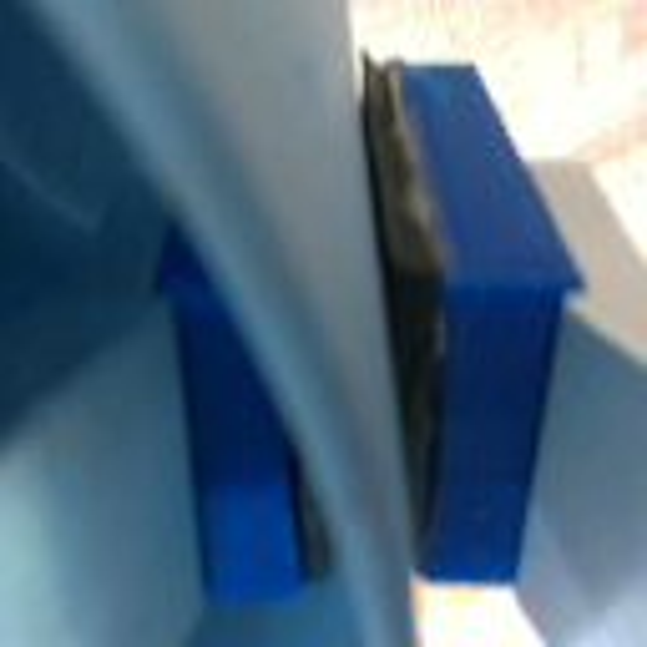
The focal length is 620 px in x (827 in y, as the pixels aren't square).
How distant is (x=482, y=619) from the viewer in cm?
26.7

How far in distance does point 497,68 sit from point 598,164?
41 millimetres

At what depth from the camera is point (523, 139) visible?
17.6 centimetres

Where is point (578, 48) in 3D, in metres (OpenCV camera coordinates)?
(0.068, -0.055, 0.168)

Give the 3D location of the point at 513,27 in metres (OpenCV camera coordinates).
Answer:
(0.049, -0.057, 0.163)

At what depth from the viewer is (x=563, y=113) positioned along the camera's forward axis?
0.17 meters

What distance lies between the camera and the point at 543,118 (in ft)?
0.57

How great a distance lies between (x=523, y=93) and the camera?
0.17 m

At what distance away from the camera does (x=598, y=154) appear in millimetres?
181

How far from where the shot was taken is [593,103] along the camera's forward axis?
0.574ft

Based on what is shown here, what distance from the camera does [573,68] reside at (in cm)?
17.0

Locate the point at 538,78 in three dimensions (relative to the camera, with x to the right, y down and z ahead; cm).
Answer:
(5.8, -4.9, 17.0)

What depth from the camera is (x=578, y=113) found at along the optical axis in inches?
6.91

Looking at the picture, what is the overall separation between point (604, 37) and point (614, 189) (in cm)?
3.5
